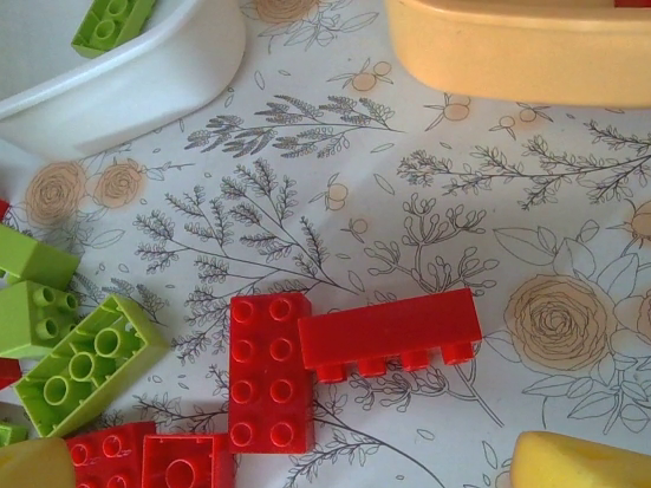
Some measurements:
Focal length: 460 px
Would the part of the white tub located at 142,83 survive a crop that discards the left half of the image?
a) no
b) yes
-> a) no
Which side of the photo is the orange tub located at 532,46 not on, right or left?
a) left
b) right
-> a) left
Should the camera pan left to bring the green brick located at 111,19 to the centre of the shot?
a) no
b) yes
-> b) yes
